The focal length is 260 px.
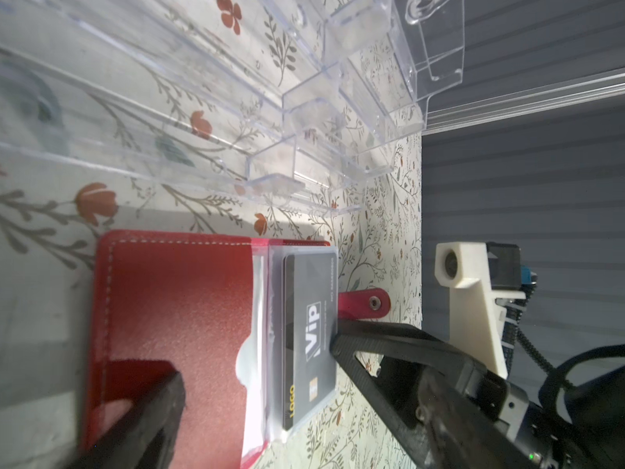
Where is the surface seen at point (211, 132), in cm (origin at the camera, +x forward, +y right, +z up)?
(11.8, -4.7, 4.4)

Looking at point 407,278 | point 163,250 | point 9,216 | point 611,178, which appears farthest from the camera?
point 611,178

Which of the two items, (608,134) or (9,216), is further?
(608,134)

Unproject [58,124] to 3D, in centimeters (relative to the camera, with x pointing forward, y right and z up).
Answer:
(7.2, -7.3, 3.0)

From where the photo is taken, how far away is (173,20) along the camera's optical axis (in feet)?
0.335

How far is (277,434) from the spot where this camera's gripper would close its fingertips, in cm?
6.1

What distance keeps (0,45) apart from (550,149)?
31.25 inches

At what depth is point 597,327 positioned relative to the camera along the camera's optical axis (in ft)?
1.717

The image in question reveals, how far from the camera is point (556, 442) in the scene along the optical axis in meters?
0.172

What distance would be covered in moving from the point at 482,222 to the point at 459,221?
0.045 metres

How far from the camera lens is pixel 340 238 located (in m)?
0.240

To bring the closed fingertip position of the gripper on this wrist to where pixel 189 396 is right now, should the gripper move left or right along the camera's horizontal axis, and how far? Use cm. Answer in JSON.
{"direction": "left", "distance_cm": 4.2}

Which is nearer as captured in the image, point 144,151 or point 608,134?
point 144,151

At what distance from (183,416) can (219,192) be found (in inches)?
3.38

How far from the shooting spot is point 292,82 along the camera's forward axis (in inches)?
6.92

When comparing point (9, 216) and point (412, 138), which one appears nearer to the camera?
point (9, 216)

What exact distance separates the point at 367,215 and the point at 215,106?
219mm

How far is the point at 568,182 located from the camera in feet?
1.852

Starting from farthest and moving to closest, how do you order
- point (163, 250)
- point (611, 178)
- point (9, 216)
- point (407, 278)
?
point (611, 178)
point (407, 278)
point (163, 250)
point (9, 216)

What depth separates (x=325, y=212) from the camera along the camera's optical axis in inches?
8.48

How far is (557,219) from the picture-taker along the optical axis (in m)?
0.567

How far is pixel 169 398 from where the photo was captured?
84 mm

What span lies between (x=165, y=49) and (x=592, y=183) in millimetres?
755

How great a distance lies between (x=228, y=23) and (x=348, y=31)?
6.3cm

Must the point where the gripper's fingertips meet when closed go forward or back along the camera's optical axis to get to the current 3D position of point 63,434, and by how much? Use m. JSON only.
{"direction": "back", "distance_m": 0.023}

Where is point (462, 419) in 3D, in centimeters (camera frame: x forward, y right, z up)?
(7.1, 3.9, -4.6)

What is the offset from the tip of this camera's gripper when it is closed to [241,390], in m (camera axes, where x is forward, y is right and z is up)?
(0.024, -0.028, -0.016)
